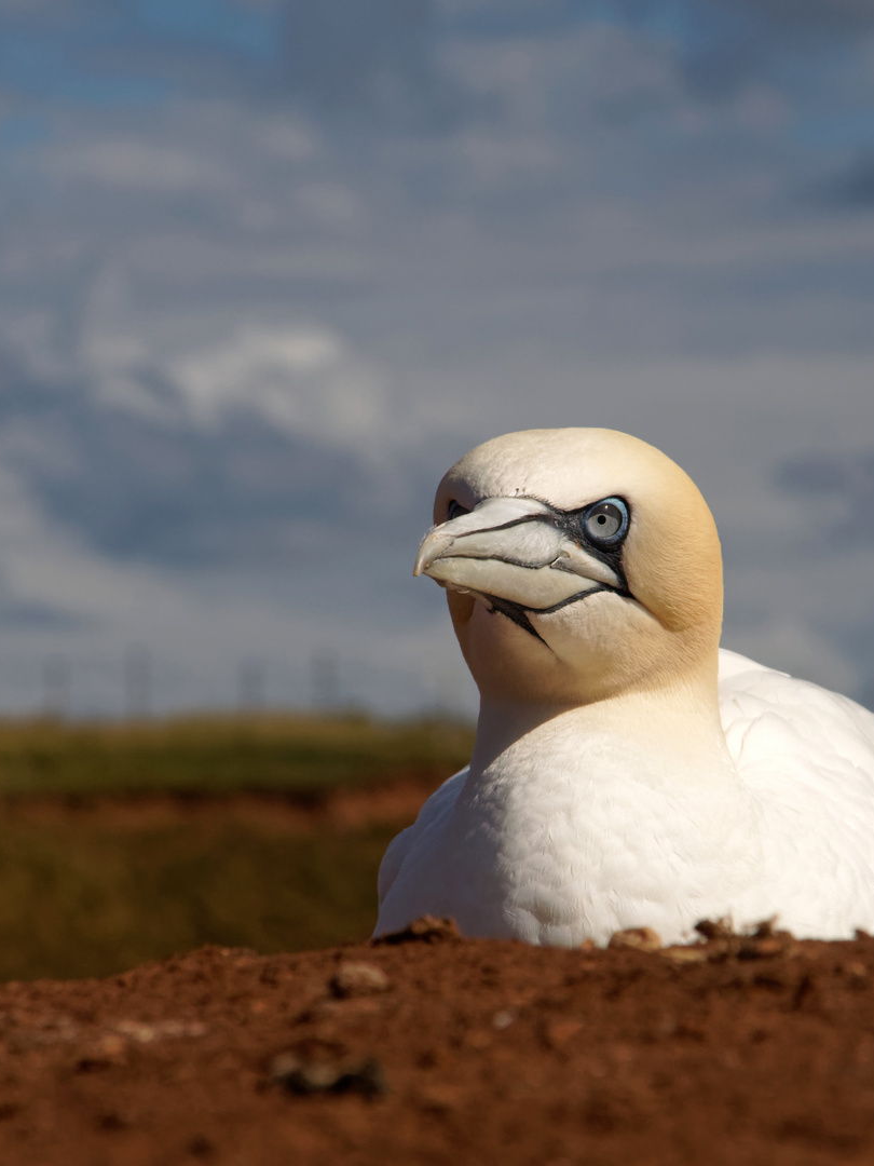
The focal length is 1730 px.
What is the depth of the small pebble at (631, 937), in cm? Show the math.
Edge pixels: (609, 938), (663, 944)
Actual size ≈ 16.7 cm
Size in pixels = √((663 - 609)² + (944 - 938)²) = 54 px
Depth = focal length · actual size / size in pixels = 1730 · 16.7 / 54 = 535.0 cm
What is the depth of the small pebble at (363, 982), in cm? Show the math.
Edge pixels: (328, 986), (387, 975)
Actual size ≈ 16.5 cm
Size in pixels = √((387 - 328)² + (986 - 975)²) = 60 px
Depth = focal length · actual size / size in pixels = 1730 · 16.5 / 60 = 475.8 cm
